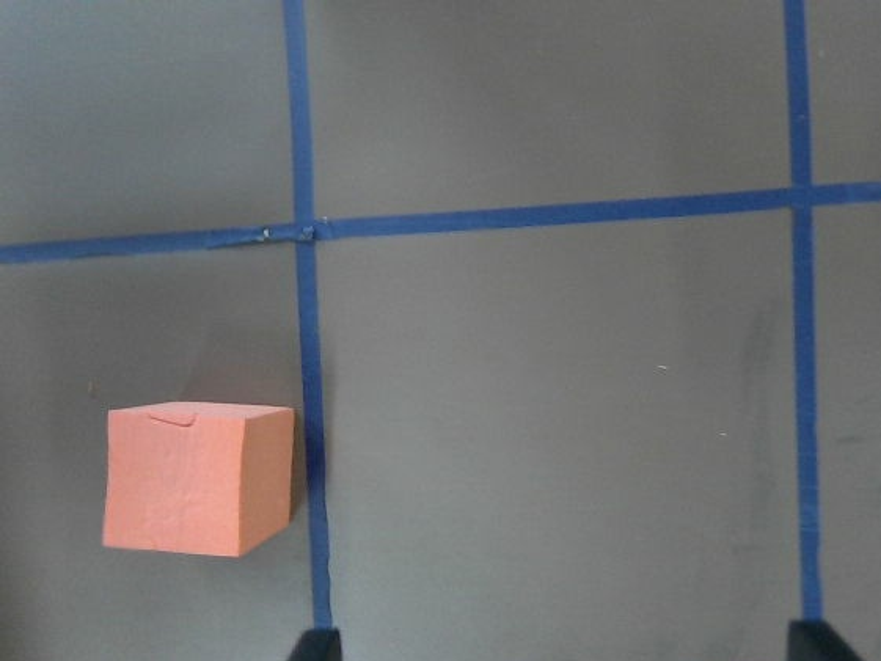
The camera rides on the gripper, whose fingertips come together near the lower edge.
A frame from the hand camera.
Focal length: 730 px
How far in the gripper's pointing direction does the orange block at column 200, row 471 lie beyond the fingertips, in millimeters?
About 147 mm.
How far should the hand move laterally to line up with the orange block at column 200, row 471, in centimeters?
Roughly 14.2 cm to the left for the orange block at column 200, row 471.
